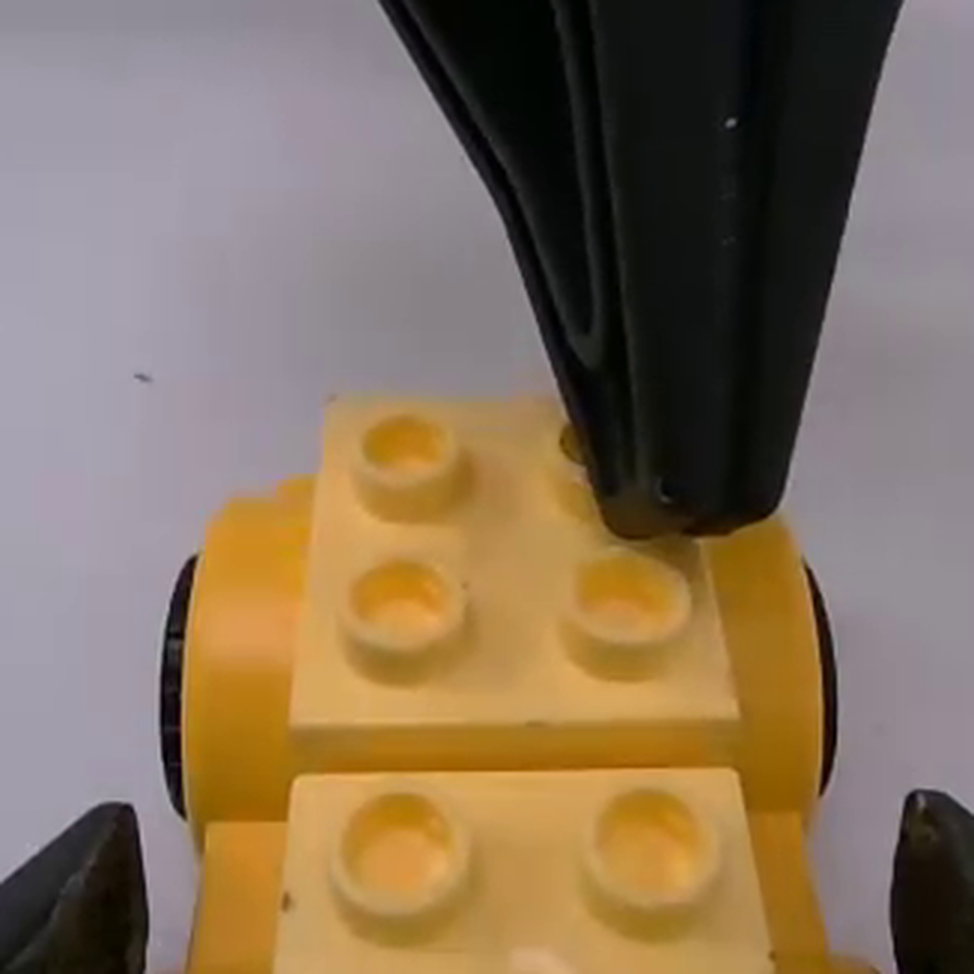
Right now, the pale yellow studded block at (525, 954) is 2.4 centimeters from the gripper tips.
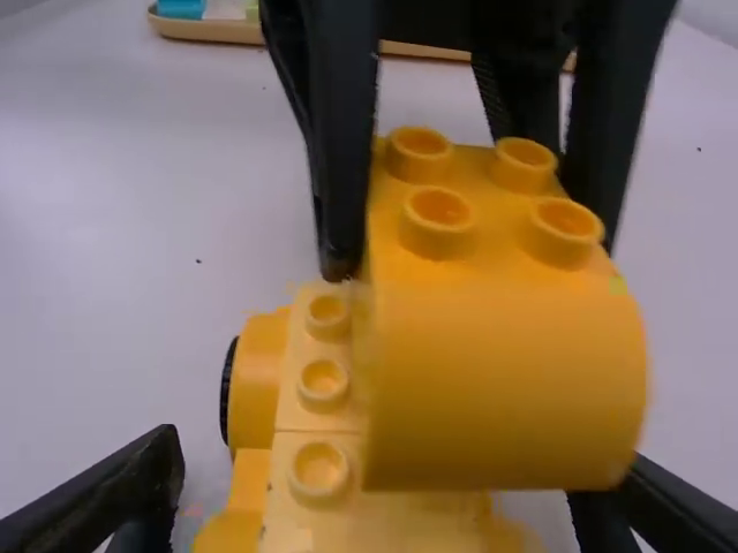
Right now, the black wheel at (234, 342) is 3.9 centimeters from the gripper tips.
